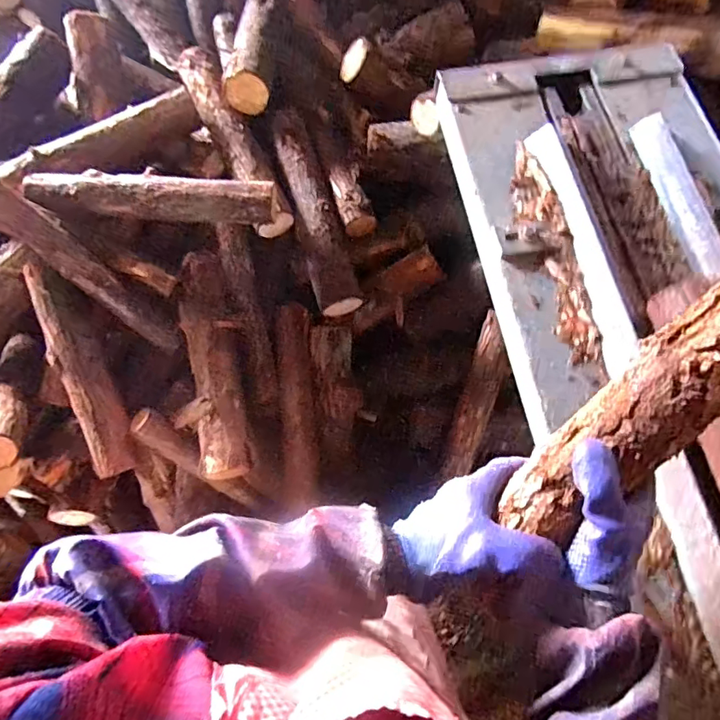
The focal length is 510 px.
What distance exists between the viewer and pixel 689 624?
0.461 metres

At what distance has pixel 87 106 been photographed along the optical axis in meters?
1.231

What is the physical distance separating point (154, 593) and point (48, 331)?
89.1 cm

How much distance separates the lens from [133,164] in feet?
3.957

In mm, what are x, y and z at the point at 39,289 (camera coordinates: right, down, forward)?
(-644, -142, 1021)

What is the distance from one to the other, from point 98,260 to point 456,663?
97.3 centimetres

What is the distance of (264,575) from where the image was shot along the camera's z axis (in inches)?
13.02

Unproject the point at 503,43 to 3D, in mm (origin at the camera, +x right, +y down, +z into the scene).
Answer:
(416, -921, 1477)

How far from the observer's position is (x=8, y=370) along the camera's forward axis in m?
1.230

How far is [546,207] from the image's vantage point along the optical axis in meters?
0.630

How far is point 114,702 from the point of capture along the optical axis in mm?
209

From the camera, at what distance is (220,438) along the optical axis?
989 millimetres

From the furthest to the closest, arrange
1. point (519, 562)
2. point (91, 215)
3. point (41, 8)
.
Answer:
point (41, 8) → point (91, 215) → point (519, 562)

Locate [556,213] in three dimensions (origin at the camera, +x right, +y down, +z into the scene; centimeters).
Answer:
(24.2, -18.1, 62.5)

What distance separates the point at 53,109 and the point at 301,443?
3.868ft

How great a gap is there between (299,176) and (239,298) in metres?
0.327

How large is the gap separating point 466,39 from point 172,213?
3.431ft

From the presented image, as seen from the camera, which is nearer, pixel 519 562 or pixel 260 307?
pixel 519 562

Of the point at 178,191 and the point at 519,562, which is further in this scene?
the point at 178,191

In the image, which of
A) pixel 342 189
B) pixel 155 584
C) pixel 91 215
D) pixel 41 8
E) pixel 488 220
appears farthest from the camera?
pixel 41 8

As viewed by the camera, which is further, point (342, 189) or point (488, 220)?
point (342, 189)

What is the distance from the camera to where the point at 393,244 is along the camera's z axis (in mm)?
1219

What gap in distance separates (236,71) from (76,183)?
0.448 meters
